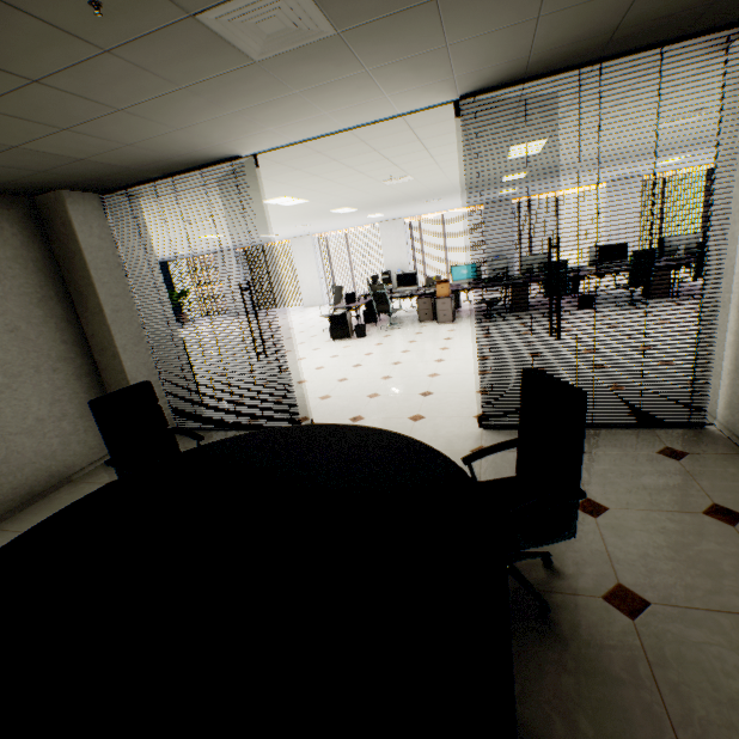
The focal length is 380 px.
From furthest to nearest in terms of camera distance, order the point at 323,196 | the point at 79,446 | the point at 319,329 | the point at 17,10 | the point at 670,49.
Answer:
1. the point at 319,329
2. the point at 323,196
3. the point at 79,446
4. the point at 670,49
5. the point at 17,10

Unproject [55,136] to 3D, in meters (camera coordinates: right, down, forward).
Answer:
(-2.19, -1.62, 2.70)

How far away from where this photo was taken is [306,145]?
3.77 m

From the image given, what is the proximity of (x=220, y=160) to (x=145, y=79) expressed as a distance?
5.89ft

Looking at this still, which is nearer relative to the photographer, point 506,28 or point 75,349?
point 506,28

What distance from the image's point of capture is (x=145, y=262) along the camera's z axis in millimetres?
4905

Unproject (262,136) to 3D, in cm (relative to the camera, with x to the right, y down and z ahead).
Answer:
(-93, -202, 334)

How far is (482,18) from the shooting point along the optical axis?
2.04 meters

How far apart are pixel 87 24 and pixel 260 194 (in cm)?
441

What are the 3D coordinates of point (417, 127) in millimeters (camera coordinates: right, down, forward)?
(478, -2370, 3744)

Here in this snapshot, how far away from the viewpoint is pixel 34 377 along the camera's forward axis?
4.02m

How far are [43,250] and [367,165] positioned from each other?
387cm

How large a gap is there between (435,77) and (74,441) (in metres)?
5.04

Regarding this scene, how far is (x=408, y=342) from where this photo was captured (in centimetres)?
808

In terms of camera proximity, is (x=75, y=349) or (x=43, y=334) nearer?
(x=43, y=334)

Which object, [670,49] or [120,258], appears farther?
[120,258]

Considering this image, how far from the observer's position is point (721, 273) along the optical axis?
2.99 m

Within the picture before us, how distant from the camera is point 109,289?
14.5ft

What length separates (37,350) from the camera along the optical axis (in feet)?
13.3

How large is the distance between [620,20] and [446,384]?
153 inches

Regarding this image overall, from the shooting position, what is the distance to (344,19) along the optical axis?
187 centimetres

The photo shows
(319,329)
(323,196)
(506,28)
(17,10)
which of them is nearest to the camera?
(17,10)

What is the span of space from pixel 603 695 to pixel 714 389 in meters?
2.98
